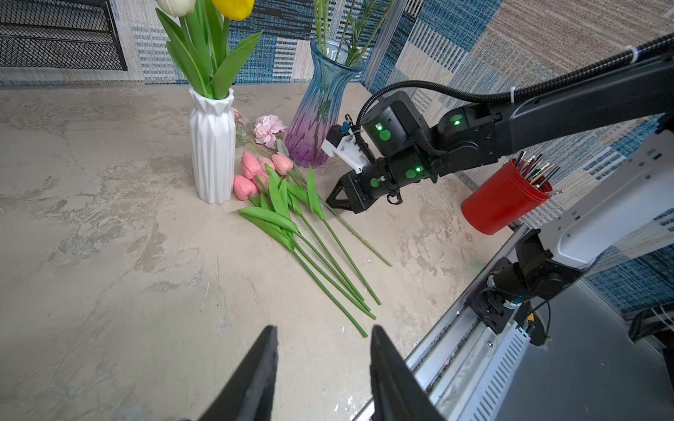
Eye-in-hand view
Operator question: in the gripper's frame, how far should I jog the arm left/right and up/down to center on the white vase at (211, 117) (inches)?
It's 5.6 inches left and 1.8 inches up in the gripper's frame.
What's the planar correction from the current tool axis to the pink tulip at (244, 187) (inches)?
The alignment correction needed for the pink tulip at (244, 187) in the tool frame is 5.5 inches left and 2.9 inches down.
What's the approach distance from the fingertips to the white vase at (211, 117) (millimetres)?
About 246 millimetres, forward only.
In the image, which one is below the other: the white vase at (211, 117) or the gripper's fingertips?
In the image, the gripper's fingertips are below the white vase at (211, 117).
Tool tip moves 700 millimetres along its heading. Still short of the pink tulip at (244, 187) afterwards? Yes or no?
no
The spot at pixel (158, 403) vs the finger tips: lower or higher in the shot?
The spot at pixel (158, 403) is lower in the shot.
